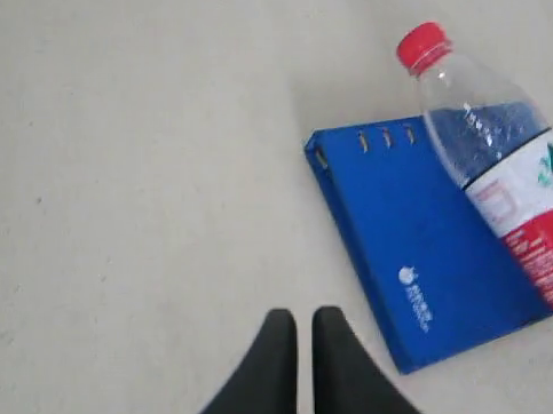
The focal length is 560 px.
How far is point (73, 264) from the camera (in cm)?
29.1
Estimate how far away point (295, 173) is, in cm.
36.9
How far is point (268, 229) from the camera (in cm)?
33.9
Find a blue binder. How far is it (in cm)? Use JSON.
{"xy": [448, 291], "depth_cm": 33.0}
